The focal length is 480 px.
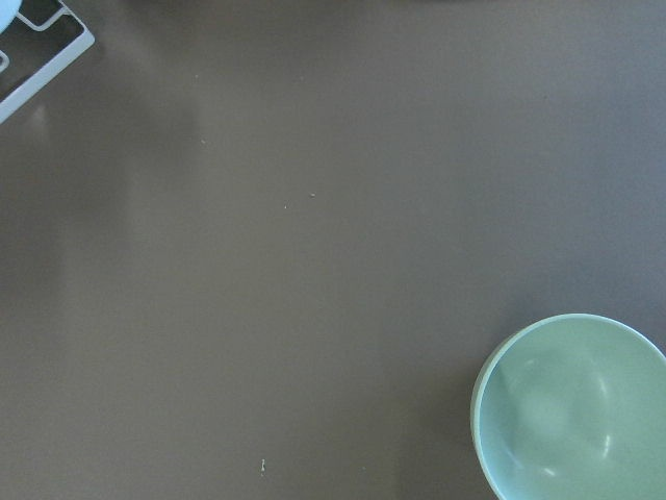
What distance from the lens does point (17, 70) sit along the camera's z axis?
0.356 meters

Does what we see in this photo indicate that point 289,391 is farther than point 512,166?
No

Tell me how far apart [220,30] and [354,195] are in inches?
6.41

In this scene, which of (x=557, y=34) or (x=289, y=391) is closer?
(x=289, y=391)

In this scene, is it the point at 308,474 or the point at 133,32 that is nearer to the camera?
the point at 308,474

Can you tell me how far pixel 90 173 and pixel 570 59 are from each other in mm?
373

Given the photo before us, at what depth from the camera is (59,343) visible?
13.29 inches

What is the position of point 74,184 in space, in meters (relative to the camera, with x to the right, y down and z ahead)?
(-0.188, -0.049, 0.351)

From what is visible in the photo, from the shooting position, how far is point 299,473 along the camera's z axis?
332 millimetres

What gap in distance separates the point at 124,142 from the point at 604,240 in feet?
1.185

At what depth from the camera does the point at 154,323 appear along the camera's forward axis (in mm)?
341

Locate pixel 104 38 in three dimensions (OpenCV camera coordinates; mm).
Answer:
(-173, -162, 365)

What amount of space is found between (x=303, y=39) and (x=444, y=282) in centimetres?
21.3

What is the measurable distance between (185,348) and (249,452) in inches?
3.31

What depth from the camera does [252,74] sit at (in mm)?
365

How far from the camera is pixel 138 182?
1.156 feet

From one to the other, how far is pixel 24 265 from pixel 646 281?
1.478 ft

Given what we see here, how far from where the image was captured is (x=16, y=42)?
14.12 inches

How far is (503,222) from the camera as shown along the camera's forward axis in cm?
35.7

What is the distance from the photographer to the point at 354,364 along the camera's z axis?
0.342m

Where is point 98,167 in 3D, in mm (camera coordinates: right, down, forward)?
(-171, -62, 353)
